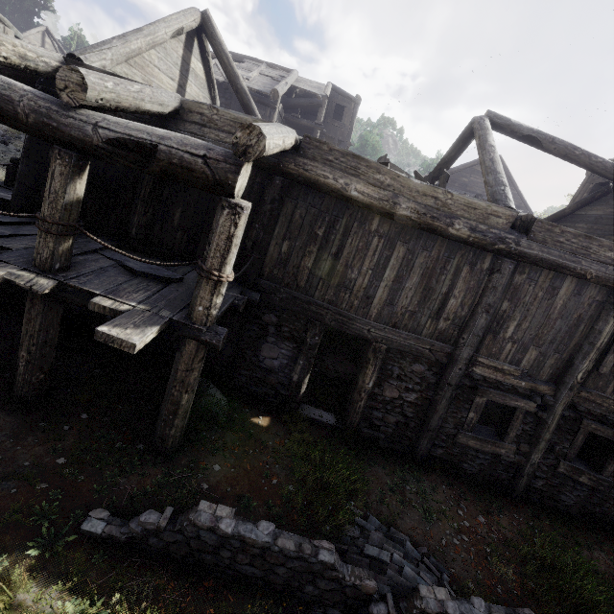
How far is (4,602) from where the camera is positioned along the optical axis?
2.94 m

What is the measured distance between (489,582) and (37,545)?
21.3 feet

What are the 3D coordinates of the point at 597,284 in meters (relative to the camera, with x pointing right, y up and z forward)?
(5.71, 0.44, 6.04)

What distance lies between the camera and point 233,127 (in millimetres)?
5727

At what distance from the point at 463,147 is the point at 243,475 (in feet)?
38.1

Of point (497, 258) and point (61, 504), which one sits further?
point (497, 258)

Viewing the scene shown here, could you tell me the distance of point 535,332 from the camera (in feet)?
20.9

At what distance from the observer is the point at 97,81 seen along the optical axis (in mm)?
3863

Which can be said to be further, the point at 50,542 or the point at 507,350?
the point at 507,350

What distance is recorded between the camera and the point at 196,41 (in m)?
9.75

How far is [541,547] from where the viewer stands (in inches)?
233

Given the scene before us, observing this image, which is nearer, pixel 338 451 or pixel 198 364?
pixel 198 364

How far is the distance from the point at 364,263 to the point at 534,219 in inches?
131

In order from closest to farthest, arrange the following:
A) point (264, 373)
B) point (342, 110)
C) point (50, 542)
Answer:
point (50, 542) < point (264, 373) < point (342, 110)

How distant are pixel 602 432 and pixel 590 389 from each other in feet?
3.47

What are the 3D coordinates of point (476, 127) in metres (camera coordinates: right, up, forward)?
(5.05, 5.36, 9.15)

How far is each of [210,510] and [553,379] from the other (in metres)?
7.19

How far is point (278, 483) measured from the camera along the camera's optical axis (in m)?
5.34

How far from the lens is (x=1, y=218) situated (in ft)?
18.1

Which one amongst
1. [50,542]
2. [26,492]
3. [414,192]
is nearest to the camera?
[50,542]

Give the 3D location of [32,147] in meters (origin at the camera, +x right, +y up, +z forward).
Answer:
(-5.34, 3.10, 5.96)

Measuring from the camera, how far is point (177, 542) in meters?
3.66

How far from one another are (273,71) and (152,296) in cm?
2163
